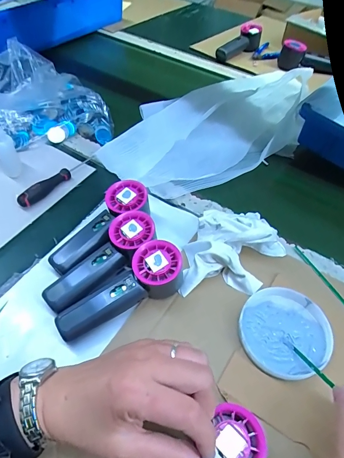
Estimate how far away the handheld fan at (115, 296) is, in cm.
36.7
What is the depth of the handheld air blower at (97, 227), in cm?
42.5
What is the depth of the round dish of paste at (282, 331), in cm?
36.4
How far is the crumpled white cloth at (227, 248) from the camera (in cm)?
41.0
